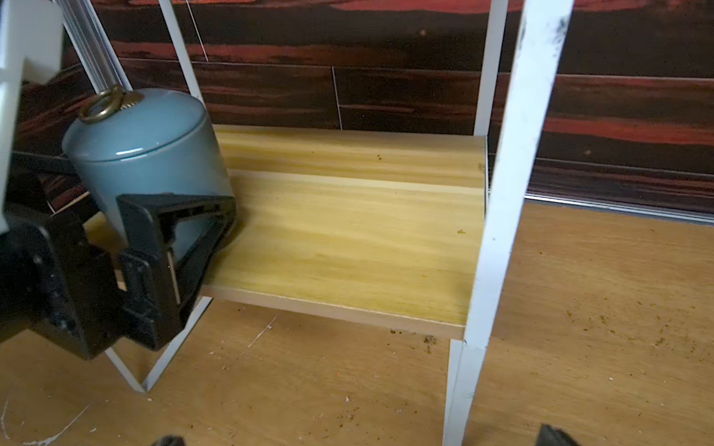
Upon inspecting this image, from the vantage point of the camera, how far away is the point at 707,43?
1.301 ft

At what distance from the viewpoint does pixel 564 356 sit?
343mm

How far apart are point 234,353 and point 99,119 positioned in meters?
0.252

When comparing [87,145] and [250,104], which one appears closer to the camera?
[87,145]

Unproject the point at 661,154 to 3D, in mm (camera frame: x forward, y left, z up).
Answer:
(472, -379, 78)

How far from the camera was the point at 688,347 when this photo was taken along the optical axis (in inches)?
13.42

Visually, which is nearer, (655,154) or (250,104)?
(655,154)

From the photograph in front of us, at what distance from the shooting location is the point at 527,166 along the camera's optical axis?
128 mm

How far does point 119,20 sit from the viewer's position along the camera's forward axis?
25.17 inches

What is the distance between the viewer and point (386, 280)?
0.213 meters

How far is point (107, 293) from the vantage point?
0.174m

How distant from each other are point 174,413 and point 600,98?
0.566m

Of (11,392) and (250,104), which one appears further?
(250,104)

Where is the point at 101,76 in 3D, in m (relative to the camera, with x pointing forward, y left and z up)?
(0.670, 0.458, 0.244)

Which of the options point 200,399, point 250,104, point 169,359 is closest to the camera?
point 200,399

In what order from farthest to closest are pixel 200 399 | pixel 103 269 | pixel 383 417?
1. pixel 200 399
2. pixel 383 417
3. pixel 103 269

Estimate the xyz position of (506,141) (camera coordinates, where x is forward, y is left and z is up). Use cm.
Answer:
(12.5, -5.0, 2.5)

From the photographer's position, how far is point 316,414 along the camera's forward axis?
32.0cm

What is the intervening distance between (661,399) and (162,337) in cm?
38.3

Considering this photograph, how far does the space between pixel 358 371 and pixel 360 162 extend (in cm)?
18.2

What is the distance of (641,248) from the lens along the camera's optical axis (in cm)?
43.8

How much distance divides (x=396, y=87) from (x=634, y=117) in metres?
0.295

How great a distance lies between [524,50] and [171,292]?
175 millimetres
